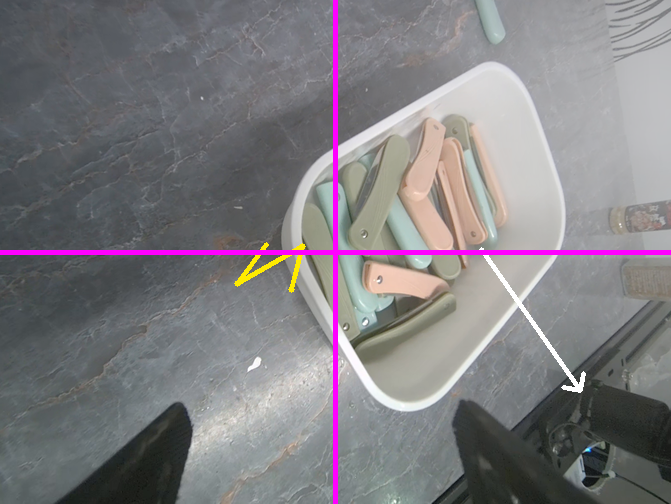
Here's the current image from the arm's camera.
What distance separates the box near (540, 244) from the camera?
About 26.3cm
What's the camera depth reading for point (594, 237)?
About 42.0cm
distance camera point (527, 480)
About 6.5cm
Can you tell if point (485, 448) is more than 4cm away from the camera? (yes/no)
Yes
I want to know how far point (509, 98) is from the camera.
About 25.0cm
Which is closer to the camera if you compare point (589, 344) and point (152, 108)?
Point (152, 108)
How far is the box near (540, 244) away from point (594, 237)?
About 24.0cm
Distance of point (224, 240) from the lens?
About 19.1cm
